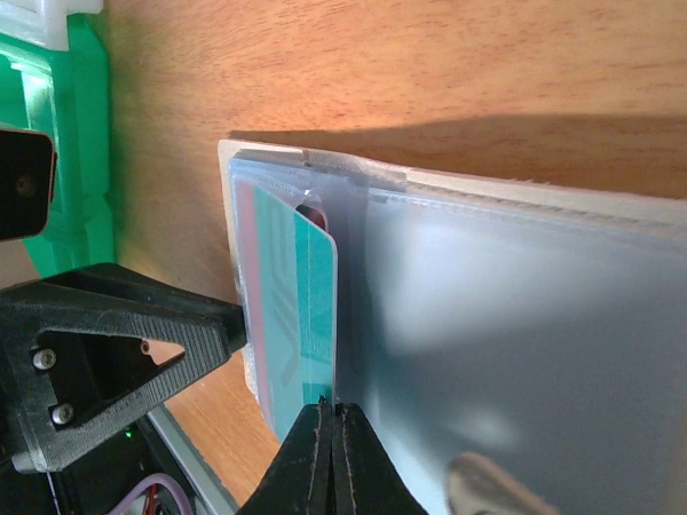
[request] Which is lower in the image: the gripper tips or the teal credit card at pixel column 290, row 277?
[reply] The gripper tips.
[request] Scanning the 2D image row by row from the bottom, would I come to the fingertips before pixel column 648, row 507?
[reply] No.
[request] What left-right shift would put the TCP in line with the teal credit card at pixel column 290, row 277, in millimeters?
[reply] 11 millimeters to the left.
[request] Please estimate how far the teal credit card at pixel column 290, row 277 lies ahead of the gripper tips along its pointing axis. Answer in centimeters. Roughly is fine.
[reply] Approx. 3 centimeters.
